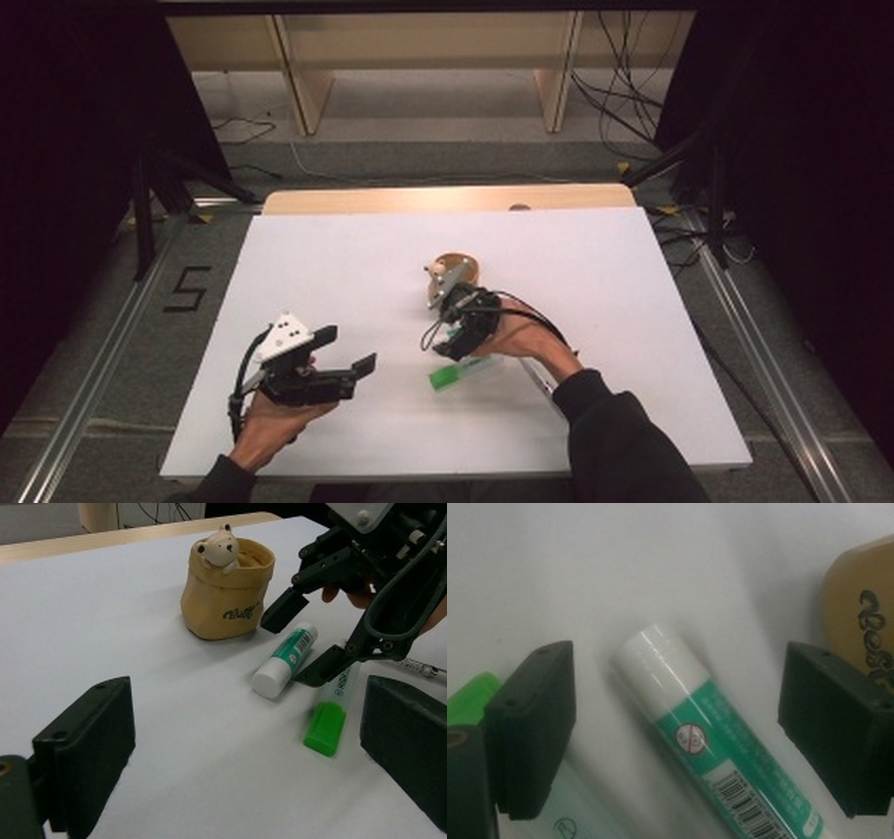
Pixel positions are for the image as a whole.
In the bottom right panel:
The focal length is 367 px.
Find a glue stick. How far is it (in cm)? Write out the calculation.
Location: (708, 737)
Edge pixels: (691, 775), (747, 728)
Size in the image = sqrt((747 - 691)**2 + (775 - 728)**2) = 73 px
Actual size ~ 2.4 cm
Distance = focal length * actual size / size in the image = 367 * 2.4 / 73 = 12.1 cm
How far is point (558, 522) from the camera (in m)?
0.152
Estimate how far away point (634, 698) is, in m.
0.126
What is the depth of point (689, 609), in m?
0.148
